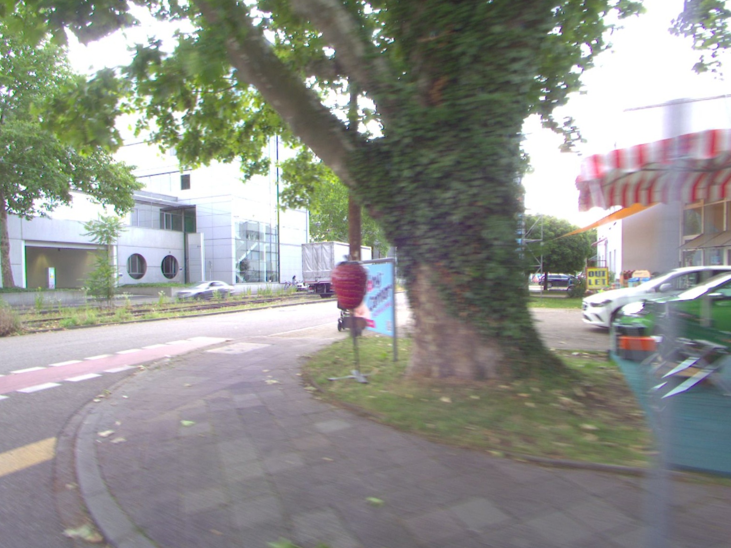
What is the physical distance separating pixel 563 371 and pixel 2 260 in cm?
4004

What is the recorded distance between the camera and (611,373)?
591 cm

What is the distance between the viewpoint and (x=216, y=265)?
1861 inches

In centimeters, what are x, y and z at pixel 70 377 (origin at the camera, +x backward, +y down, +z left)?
(-690, 153, 455)

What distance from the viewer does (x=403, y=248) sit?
5.06 metres

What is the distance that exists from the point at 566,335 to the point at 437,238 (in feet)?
25.8

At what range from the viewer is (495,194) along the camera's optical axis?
4.46 meters

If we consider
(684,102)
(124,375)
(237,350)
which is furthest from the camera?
(237,350)

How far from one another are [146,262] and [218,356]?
41423mm

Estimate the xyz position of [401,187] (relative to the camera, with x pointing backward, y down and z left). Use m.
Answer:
(-4.81, -0.86, -0.37)

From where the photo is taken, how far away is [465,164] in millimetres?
4390

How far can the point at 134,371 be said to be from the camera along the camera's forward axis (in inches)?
295

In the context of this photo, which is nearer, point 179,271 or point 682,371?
point 682,371

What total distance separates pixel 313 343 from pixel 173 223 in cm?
4377

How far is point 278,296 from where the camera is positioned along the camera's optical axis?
123 ft

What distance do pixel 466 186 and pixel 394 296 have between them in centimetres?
301

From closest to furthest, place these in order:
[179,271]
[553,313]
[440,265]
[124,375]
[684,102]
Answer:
[684,102], [440,265], [124,375], [553,313], [179,271]

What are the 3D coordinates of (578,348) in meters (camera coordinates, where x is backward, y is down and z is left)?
(-9.22, 1.40, -4.14)

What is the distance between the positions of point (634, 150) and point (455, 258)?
1.72 metres

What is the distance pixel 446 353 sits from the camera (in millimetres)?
5048

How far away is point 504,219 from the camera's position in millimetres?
4231

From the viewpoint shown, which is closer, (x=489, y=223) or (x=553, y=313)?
(x=489, y=223)

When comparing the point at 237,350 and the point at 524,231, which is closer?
the point at 524,231
